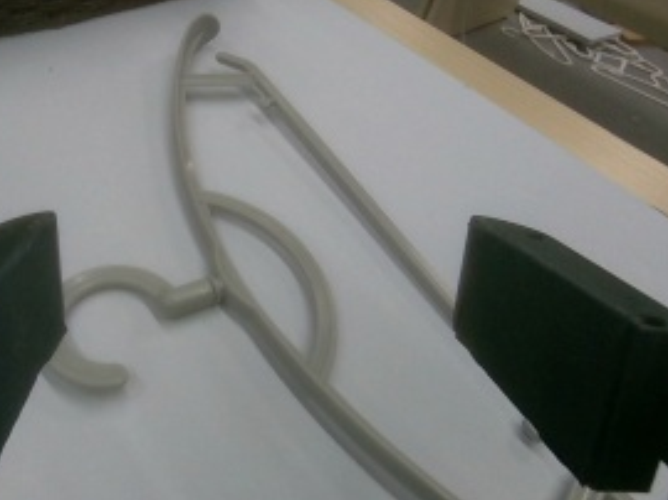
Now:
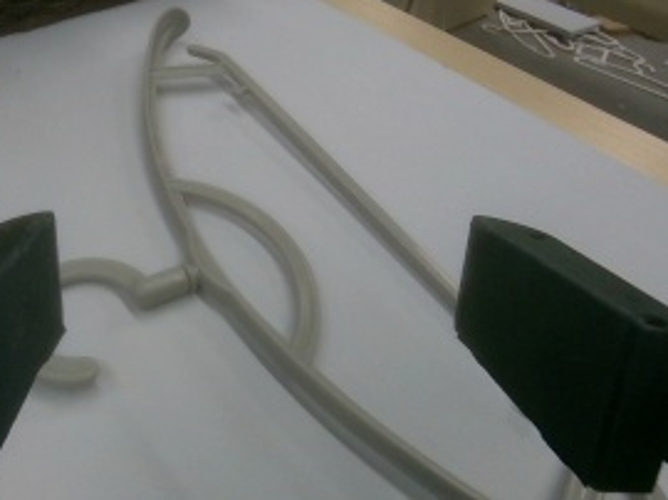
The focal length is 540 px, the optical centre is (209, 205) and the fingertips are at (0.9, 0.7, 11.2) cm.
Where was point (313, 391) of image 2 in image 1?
[326, 407]
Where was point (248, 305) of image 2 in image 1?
[268, 320]
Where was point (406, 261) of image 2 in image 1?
[418, 280]
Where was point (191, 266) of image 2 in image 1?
[216, 278]
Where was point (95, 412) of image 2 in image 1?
[122, 417]
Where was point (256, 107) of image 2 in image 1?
[281, 119]
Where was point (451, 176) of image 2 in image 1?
[463, 197]
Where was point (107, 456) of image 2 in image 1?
[132, 460]
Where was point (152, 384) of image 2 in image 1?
[176, 393]
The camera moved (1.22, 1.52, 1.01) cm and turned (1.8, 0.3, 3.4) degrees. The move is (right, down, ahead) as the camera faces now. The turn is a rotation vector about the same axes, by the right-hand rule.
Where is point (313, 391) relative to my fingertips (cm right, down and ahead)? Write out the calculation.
In image 1: (326, 407)
Lens distortion: small
With the camera's turn undone = (326, 407) rotated by (-1.8, -0.3, -3.4) degrees = (337, 419)
Disparity in y = 419 - 391 = 28 px
Pixels from centre = 419 - 205 = 214 px
Depth = (focal length * move down - pixels from centre * move ahead) / disparity = (540 * 1.52 - 214 * 1.01) / 28 = (820.8 - 216.14) / 28 = 604.66 / 28 = 21.6 cm
Right of the camera = (x - centre x) * depth / focal length = (313 - 209) * 21.6 / 540 = 4.2 cm
Down from the camera = (y - centre y) * depth / focal length = (391 - 205) * 21.6 / 540 = 7.4 cm
From the fingertips = (right, down, depth) - fingertips = (4.2, 7.4, 21.6) - (0.9, 0.7, 11.2) = (3.3, 6.7, 10.4) cm
Between the fingers? no
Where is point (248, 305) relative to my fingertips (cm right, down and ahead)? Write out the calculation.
In image 1: (268, 320)
Lens distortion: small
With the camera's turn undone = (268, 320) rotated by (-1.8, -0.3, -3.4) degrees = (273, 334)
Disparity in y = 334 - 305 = 29 px
Pixels from centre = 334 - 205 = 129 px
Depth = (focal length * move down - pixels from centre * move ahead) / disparity = (540 * 1.52 - 129 * 1.01) / 29 = (820.8 - 130.29) / 29 = 690.51 / 29 = 23.8 cm
Right of the camera = (x - centre x) * depth / focal length = (248 - 209) * 23.8 / 540 = 1.7 cm
Down from the camera = (y - centre y) * depth / focal length = (305 - 205) * 23.8 / 540 = 4.4 cm
From the fingertips = (right, down, depth) - fingertips = (1.7, 4.4, 23.8) - (0.9, 0.7, 11.2) = (0.8, 3.7, 12.6) cm
Between the fingers? no
